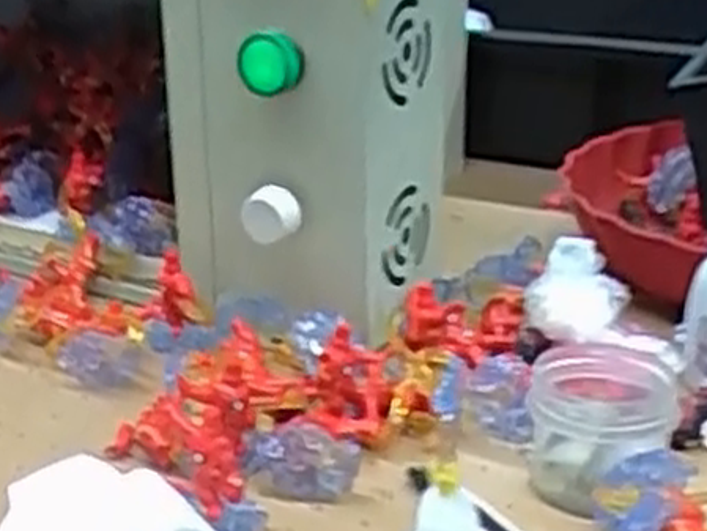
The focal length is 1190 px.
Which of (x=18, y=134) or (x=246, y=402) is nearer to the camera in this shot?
(x=246, y=402)

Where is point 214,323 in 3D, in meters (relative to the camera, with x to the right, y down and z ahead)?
(-0.069, 0.029, 0.593)

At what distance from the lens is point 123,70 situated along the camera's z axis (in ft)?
2.736

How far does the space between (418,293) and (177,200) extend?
0.641ft

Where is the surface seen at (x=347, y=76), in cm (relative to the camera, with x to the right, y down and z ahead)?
(-0.3, -8.9, 56.6)

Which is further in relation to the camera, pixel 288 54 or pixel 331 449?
pixel 288 54

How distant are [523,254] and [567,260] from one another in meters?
0.065

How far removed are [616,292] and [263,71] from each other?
19.2cm

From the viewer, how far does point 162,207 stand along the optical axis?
2.272 ft

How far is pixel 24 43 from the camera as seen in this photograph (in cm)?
96.9

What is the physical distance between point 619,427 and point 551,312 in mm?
123

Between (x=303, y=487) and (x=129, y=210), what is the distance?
0.290 metres

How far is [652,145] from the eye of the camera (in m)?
0.750

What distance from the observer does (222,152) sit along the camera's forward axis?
0.641 metres

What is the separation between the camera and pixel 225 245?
0.671m

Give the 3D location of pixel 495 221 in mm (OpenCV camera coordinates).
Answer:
(97, -30, 843)

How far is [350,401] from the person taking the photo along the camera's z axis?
0.517 metres

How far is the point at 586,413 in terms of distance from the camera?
18.00 inches

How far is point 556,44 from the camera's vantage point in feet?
2.954

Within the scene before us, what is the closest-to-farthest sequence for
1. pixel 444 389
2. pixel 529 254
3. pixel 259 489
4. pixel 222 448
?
pixel 222 448, pixel 259 489, pixel 444 389, pixel 529 254

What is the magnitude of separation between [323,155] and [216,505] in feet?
0.713

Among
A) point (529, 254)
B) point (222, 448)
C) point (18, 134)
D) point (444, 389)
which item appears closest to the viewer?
point (222, 448)

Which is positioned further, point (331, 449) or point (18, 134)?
point (18, 134)
